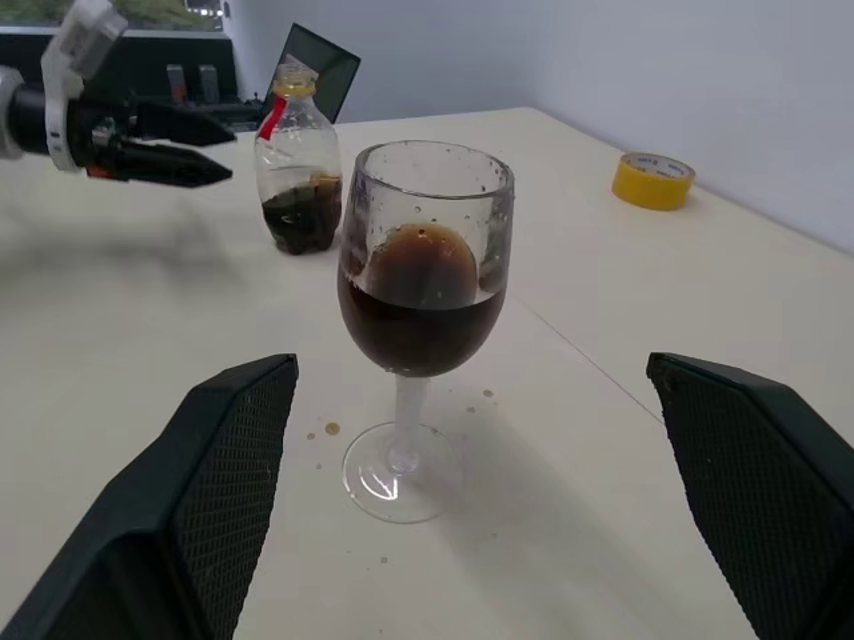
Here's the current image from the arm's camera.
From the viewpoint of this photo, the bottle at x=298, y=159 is 404 millimetres away.
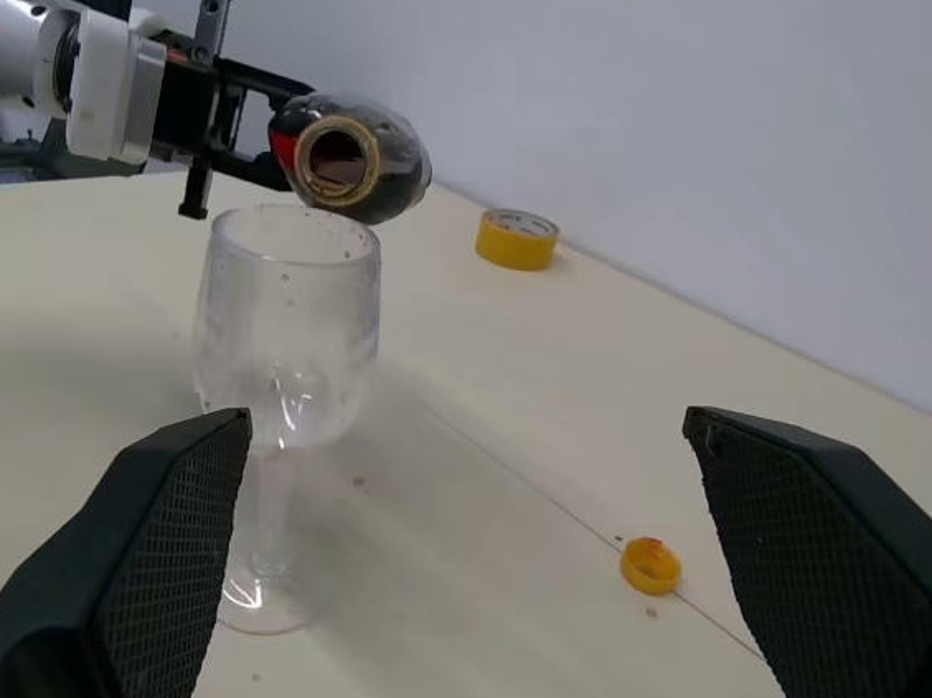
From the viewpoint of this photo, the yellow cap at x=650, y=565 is 351 millimetres away.
